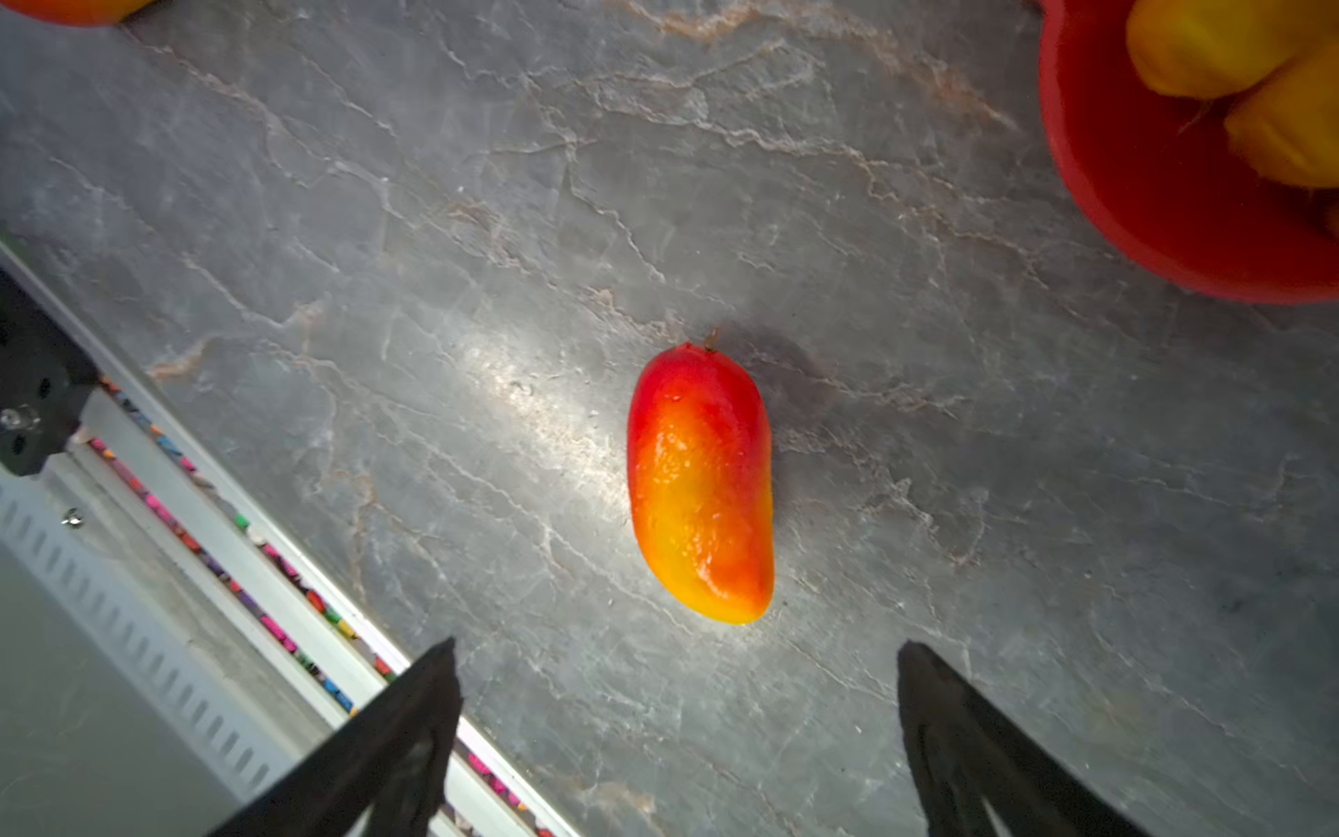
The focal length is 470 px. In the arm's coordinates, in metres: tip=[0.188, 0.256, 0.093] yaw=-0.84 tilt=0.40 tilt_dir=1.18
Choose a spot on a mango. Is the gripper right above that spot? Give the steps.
Mango: at (699, 431)
Where the gripper would land: (698, 566)
Gap right in the picture ~ 0.001 m
Gap up in the picture ~ 0.038 m
Picture right, in the arm's axes = (cos(yaw), sin(yaw)) = (cos(-0.84), sin(-0.84)) = (0.667, -0.745)
Picture up, in the arm's axes = (-sin(yaw), cos(yaw)) = (0.745, 0.667)
Move = gap right * picture right + gap up * picture up = 0.001 * (0.667, -0.745) + 0.038 * (0.745, 0.667) = (0.029, 0.025) m
Target = tip + move = (0.188, 0.256) + (0.029, 0.025) = (0.217, 0.281) m
Length of the move = sqrt(0.029**2 + 0.025**2) = 0.038 m
Lined up (within 0.02 m)? 0.038 >= 0.02, so no
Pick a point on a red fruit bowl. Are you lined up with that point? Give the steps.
Red fruit bowl: at (1220, 231)
Where the gripper would land: (698, 566)
Gap right in the picture ~ 0.121 m
Gap up in the picture ~ 0.085 m
Picture right, in the arm's axes = (cos(yaw), sin(yaw)) = (cos(-0.84), sin(-0.84)) = (0.667, -0.745)
Picture up, in the arm's axes = (-sin(yaw), cos(yaw)) = (0.745, 0.667)
Move = gap right * picture right + gap up * picture up = 0.121 * (0.667, -0.745) + 0.085 * (0.745, 0.667) = (0.144, -0.033) m
Target = tip + move = (0.188, 0.256) + (0.144, -0.033) = (0.332, 0.223) m
Length of the move = sqrt(0.144**2 + (-0.033)**2) = 0.148 m
Lined up (within 0.02 m)? 0.148 >= 0.02, so no
